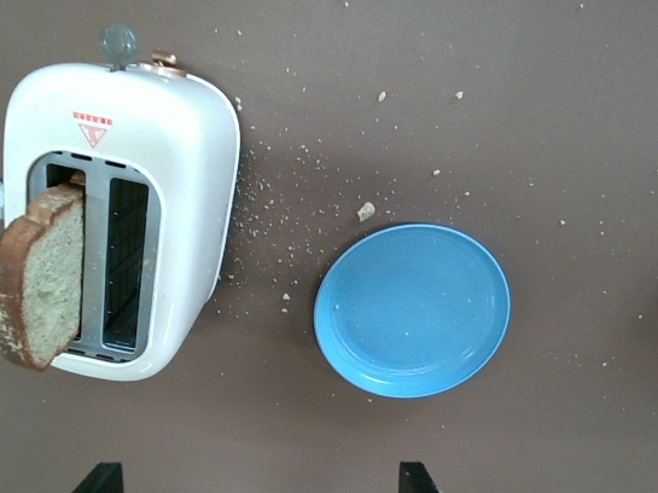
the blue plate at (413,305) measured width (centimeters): 20
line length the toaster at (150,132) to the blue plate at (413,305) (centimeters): 32
